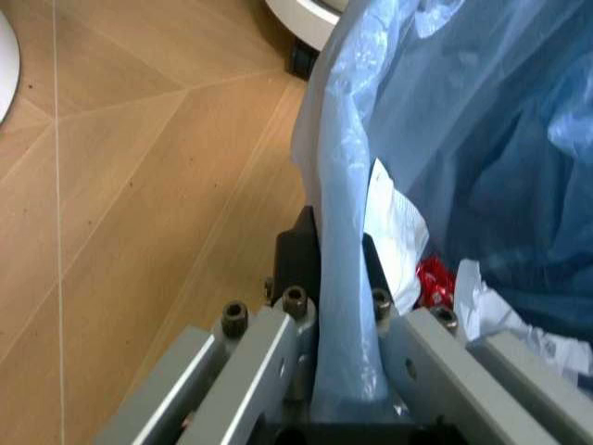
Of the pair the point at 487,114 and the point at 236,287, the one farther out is the point at 236,287.
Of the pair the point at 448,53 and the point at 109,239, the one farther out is the point at 109,239.
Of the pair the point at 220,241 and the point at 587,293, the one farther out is the point at 220,241.
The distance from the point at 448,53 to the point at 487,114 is 5 cm.
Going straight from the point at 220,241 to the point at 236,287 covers 6 cm.
